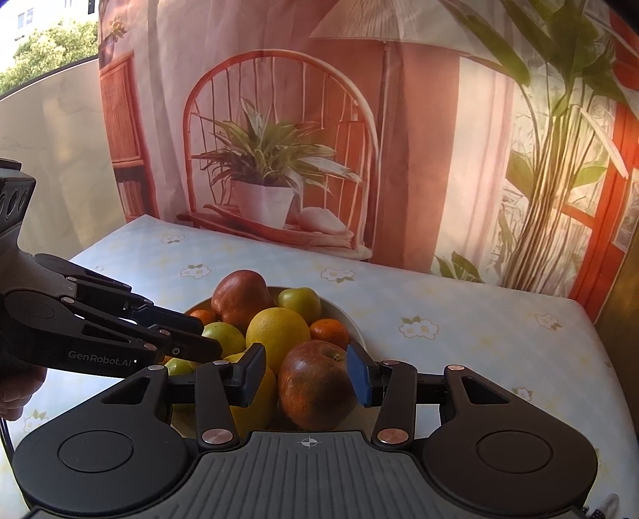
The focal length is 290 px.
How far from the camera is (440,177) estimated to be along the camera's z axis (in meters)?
0.409

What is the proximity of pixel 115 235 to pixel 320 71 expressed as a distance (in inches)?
19.76

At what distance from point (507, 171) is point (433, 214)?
145 mm

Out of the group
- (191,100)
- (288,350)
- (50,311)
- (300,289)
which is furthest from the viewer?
(191,100)

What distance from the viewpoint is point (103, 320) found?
0.134 meters

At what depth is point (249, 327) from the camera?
0.243 meters

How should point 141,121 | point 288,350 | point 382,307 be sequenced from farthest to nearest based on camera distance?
point 141,121, point 382,307, point 288,350

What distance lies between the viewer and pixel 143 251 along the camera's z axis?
1.524 feet

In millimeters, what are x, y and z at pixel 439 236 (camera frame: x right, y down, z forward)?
(225, -72, 464)

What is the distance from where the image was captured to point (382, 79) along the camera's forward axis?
0.351 m

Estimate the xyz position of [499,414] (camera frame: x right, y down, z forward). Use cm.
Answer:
(4.9, 3.4, 5.8)

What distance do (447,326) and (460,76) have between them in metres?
0.343

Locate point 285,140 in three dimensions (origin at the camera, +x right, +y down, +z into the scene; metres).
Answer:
(-0.035, -0.233, 0.464)

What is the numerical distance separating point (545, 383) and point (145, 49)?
0.883 meters

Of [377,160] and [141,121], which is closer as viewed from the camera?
[377,160]

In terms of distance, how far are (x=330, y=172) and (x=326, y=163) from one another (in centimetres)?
1.6

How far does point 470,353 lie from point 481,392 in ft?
0.772

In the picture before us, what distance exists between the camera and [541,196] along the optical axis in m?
0.342

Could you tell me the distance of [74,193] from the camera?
780mm

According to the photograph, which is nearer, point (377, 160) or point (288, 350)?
point (288, 350)

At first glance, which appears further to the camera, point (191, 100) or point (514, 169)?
point (191, 100)

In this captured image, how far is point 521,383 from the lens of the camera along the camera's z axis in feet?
0.749

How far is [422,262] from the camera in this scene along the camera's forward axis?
1.653ft
